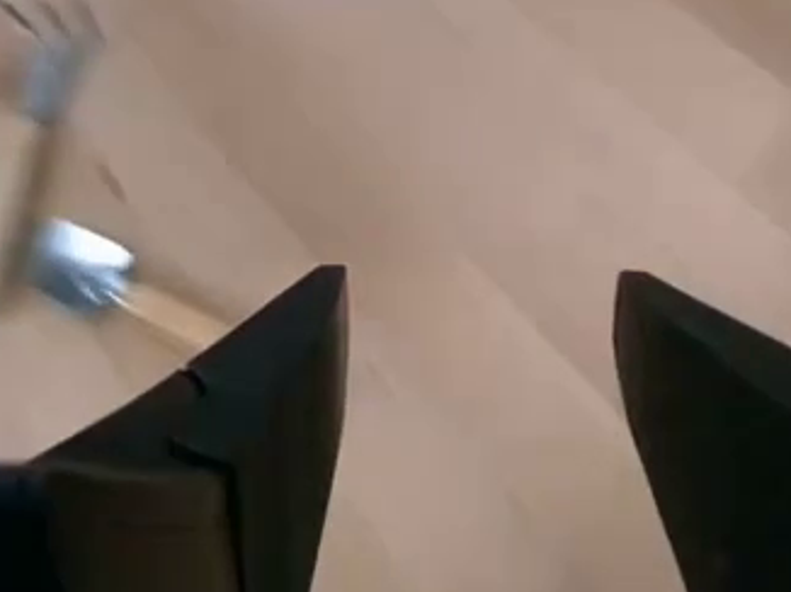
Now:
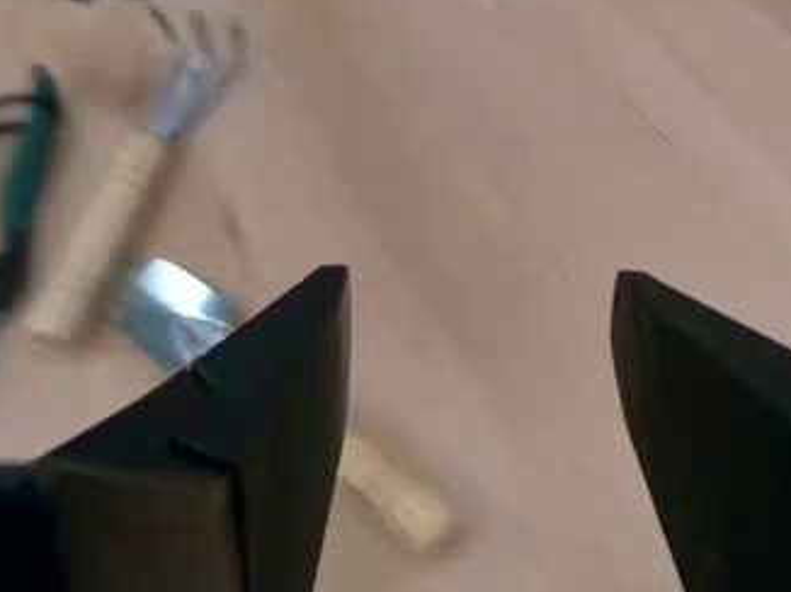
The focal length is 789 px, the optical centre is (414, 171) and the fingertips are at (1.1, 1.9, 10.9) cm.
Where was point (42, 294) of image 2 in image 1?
out of view
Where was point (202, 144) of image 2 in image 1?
[73, 115]
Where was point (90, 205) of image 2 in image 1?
out of view
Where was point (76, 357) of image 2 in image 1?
[0, 315]
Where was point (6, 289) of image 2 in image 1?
out of view
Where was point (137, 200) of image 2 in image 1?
[26, 175]
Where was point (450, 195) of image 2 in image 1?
[295, 125]
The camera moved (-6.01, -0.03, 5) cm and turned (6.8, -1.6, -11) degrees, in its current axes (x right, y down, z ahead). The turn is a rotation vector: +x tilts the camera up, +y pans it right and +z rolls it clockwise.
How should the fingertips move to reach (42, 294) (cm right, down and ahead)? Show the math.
In image 1: out of view, so can't triangulate
Estimated depth ≈ 29.9 cm
Right of the camera = (x - centre x) · depth / focal length = (42 - 414) · 29.9 / 789 = -14.1 cm
Down from the camera = (y - centre y) · depth / focal length = (294 - 171) · 29.9 / 789 = 4.7 cm
From the fingertips = (right, down, depth) - fingertips = (-14.1, 4.7, 29.9) - (1.1, 1.9, 10.9) = (-15.2, 2.8, 19.0) cm
Between the fingers? no
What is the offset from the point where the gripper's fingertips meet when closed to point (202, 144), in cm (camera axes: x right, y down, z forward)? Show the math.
In image 1: (73, 115)
Lens distortion: small
Without the rotation = (73, 115) rotated by (-6.8, 1.6, 11) degrees = (108, 147)
Shift in x = 108 - 202 = -94 px
Pixels from centre = 108 - 414 = -306 px
Depth = (focal length · move right - pixels from centre · move ahead) / shift = (789 · (-6.01) - (-306) · 5) / (-94) = (-4741.89 - (-1530)) / (-94) = -3211.89 / (-94) = 34.2 cm
Right of the camera = (x - centre x) · depth / focal length = (202 - 414) · 34.2 / 789 = -9.2 cm
Down from the camera = (y - centre y) · depth / focal length = (144 - 171) · 34.2 / 789 = -1.2 cm
From the fingertips = (right, down, depth) - fingertips = (-9.2, -1.2, 34.2) - (1.1, 1.9, 10.9) = (-10.3, -3.1, 23.3) cm
Between the fingers? no
